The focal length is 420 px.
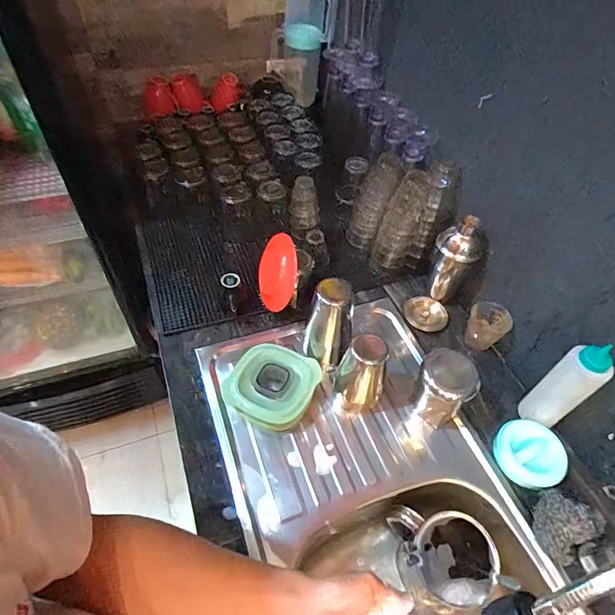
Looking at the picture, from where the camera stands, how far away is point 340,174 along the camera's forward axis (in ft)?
3.33

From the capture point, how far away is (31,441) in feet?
1.16

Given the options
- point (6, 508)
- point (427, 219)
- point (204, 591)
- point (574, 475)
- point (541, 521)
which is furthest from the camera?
point (427, 219)

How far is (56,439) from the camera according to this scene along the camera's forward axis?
1.293ft

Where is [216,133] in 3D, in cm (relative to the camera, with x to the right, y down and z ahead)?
(-23.5, -45.0, 109.9)

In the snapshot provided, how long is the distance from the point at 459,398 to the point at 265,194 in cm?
56.4

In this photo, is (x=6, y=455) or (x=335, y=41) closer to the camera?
(x=6, y=455)

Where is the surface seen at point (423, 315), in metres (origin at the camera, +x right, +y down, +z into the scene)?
(0.234, 0.016, 0.859)

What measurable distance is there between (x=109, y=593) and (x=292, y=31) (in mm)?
1254

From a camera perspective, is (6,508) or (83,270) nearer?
(6,508)

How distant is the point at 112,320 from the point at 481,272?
1.06 metres

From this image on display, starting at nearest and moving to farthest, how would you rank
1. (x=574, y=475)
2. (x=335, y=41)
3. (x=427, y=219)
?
(x=574, y=475), (x=427, y=219), (x=335, y=41)

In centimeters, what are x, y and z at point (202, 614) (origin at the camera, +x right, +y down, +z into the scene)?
(-9.9, 28.8, 39.8)

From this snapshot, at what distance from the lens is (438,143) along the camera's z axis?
0.82 m

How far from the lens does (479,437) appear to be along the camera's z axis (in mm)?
707

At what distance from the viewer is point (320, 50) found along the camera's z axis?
1.18 metres

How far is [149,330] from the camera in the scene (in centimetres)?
132.7

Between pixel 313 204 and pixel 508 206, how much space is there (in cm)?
36.9

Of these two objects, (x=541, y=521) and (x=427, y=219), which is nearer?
(x=541, y=521)

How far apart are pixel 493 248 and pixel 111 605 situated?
75.6 centimetres

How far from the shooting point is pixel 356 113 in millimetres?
1091

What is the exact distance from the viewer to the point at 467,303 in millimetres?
843

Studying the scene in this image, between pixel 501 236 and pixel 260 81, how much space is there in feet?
3.06
